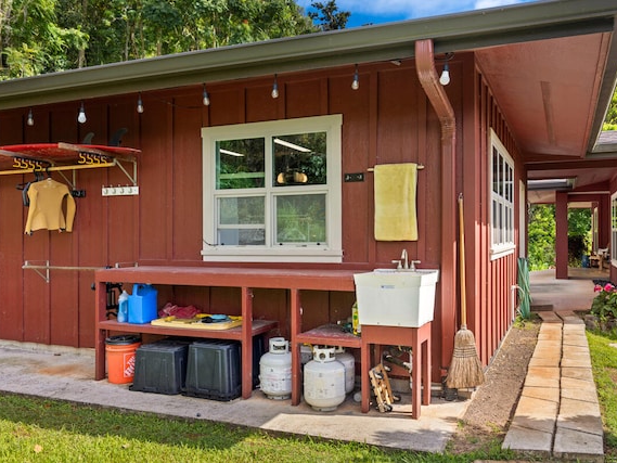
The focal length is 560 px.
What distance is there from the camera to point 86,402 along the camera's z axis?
4177 mm

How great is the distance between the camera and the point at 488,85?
4.97 metres

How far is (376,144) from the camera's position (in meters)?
4.47

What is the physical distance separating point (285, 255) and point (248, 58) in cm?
167

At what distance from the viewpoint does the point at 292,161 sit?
478 centimetres

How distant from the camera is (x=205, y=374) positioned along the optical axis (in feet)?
14.1

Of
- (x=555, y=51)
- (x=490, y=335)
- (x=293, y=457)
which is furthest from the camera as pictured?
(x=490, y=335)

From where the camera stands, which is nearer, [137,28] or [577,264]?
[137,28]

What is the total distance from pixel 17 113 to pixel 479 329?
5222mm

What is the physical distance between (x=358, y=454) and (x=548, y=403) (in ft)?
5.04

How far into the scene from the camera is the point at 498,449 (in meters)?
3.16

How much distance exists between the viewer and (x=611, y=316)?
724 centimetres

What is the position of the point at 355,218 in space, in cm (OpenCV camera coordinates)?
(38, -11, 454)

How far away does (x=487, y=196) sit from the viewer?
5.07 m

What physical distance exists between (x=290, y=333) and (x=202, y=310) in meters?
0.92

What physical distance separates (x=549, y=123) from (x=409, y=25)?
12.8 ft

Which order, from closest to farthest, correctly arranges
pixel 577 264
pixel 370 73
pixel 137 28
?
pixel 370 73 → pixel 137 28 → pixel 577 264

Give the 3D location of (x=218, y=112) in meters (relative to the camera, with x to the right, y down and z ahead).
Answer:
(-0.81, -1.08, 5.07)

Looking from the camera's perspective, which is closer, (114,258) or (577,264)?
(114,258)

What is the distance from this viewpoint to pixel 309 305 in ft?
15.3

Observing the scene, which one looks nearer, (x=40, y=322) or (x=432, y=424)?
(x=432, y=424)

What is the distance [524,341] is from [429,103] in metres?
3.48

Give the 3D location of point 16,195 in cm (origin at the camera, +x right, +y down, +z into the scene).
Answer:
(-316, -39, 609)
